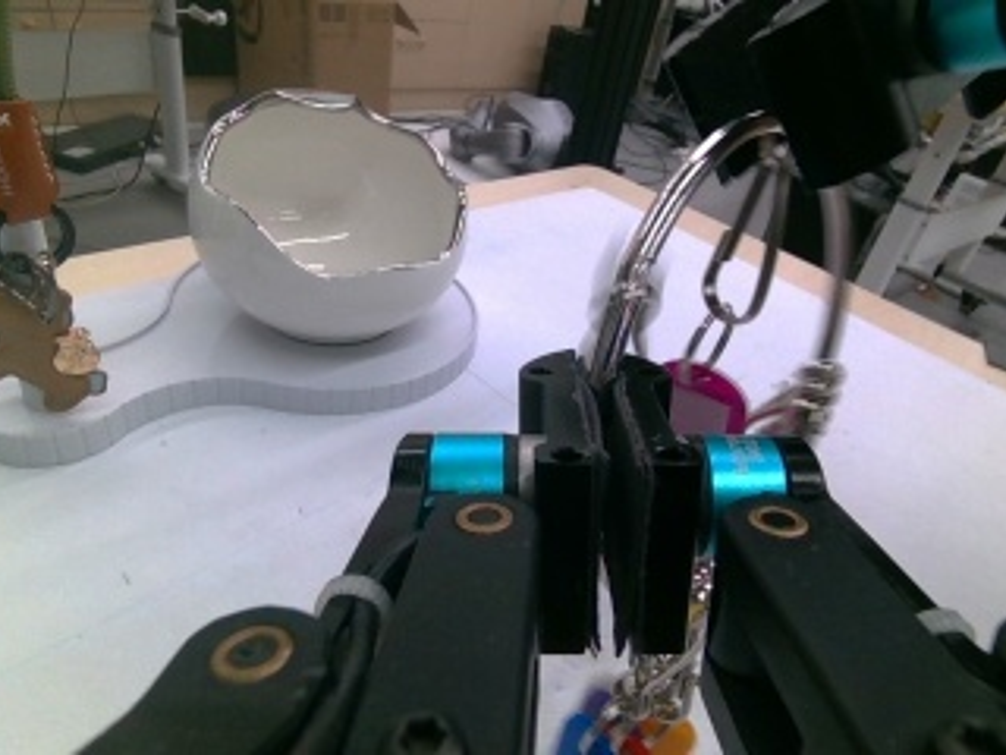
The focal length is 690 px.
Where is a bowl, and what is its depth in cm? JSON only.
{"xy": [325, 190], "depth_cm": 38.5}
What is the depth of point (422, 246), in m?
0.376
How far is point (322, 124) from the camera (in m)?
0.354
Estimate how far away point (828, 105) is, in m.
0.108
